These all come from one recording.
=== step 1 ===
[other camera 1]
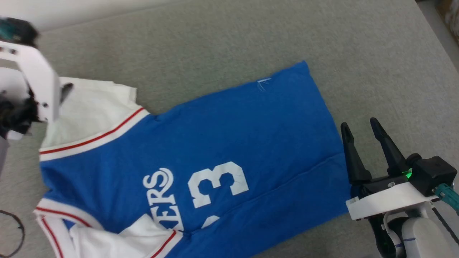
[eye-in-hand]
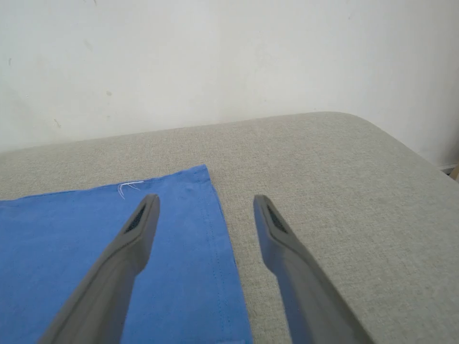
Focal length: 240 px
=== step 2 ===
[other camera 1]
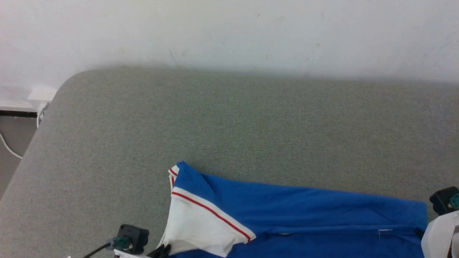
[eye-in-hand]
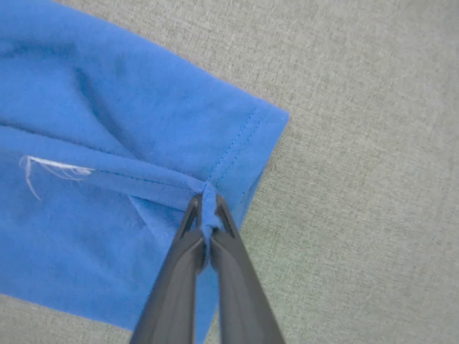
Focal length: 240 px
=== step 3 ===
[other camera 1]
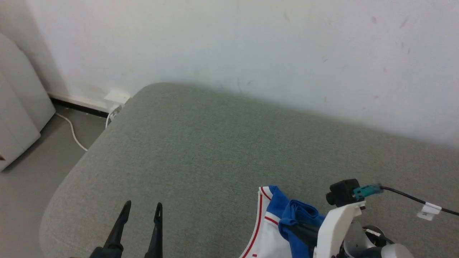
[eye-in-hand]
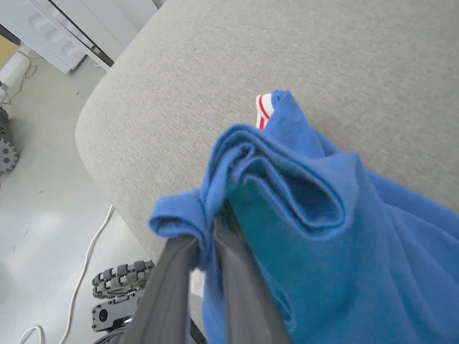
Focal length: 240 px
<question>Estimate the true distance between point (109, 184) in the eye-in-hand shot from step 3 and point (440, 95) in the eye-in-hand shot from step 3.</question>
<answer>14.1 inches</answer>
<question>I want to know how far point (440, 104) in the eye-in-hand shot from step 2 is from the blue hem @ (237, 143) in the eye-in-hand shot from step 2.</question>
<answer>5.4 inches</answer>
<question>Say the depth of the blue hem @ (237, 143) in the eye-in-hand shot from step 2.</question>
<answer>4.6 inches</answer>
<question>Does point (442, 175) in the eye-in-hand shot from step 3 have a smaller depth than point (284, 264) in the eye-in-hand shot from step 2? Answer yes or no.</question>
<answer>no</answer>
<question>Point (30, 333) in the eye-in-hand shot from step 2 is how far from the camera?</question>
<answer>4.3 inches</answer>
